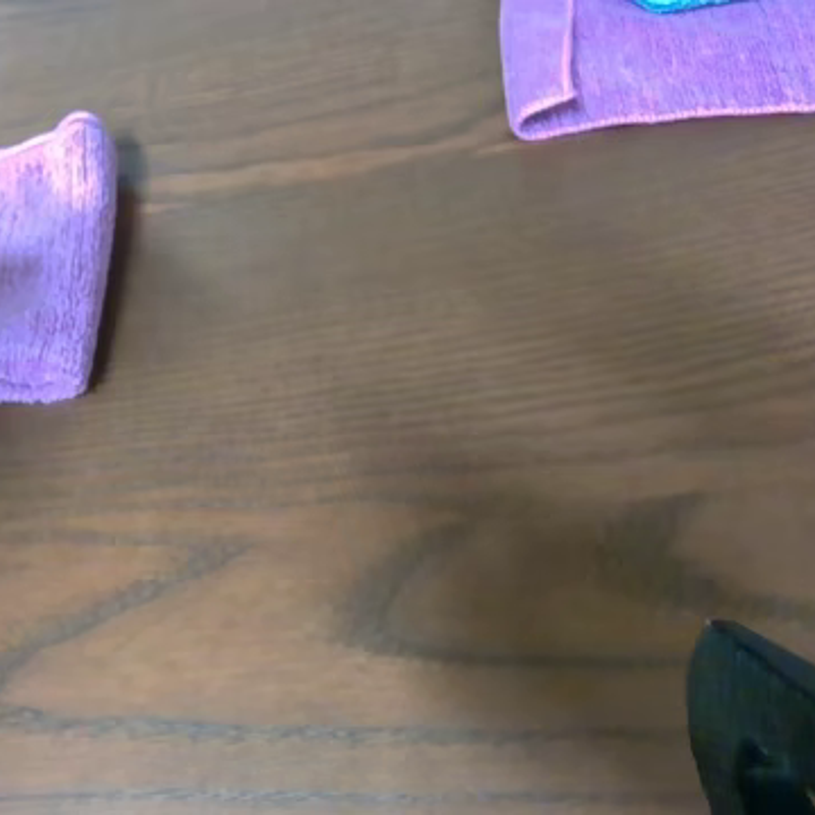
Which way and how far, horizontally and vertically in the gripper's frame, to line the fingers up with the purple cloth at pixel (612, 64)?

right 5.3 inches and up 2.9 inches

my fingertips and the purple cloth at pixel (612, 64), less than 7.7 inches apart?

no

